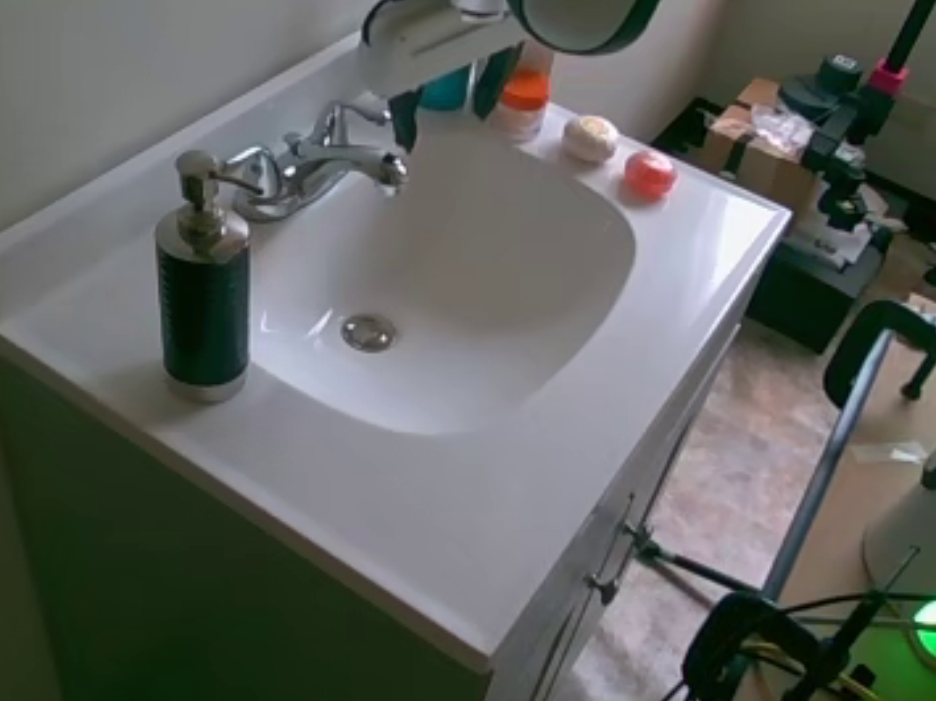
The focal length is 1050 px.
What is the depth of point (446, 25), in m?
0.813
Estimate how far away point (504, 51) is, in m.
0.907
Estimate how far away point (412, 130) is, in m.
0.912
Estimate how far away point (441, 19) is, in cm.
80.2
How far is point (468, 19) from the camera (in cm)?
82.9
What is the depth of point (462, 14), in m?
0.814
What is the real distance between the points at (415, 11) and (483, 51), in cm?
10.0
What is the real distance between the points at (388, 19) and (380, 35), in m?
0.014
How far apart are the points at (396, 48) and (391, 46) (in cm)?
0.6
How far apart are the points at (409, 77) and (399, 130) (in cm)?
9.5
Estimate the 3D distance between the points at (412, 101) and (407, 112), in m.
0.012
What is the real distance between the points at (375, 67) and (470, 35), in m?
0.088
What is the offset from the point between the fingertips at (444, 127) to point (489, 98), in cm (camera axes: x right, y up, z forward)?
4.1, 2.5, -1.0
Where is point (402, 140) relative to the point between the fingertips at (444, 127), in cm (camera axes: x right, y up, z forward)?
-3.8, -1.7, -2.9
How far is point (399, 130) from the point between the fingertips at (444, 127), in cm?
5.6
